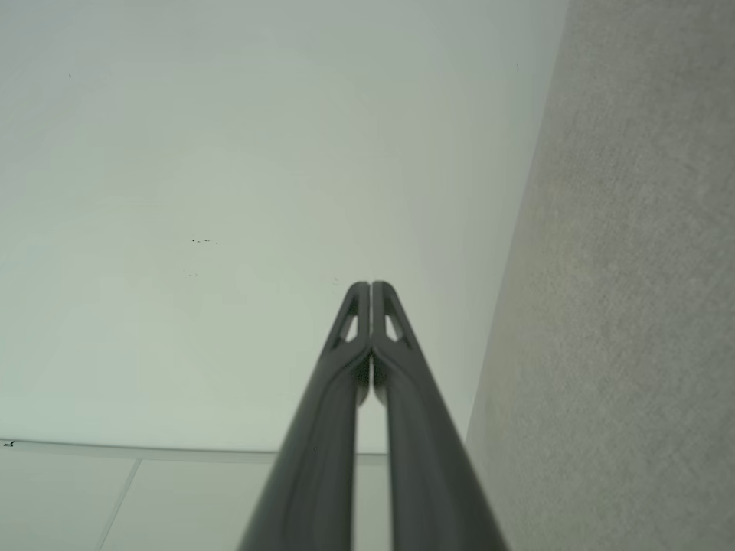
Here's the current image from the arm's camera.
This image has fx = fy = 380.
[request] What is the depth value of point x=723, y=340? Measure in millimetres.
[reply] 145 mm
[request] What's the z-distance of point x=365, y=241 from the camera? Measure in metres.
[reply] 0.535 m
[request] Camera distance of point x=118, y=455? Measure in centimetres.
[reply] 72.3 cm
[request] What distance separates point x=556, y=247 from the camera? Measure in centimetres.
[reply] 27.6 cm
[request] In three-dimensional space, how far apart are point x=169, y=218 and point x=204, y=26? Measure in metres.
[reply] 0.249 m
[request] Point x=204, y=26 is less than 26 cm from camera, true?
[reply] no
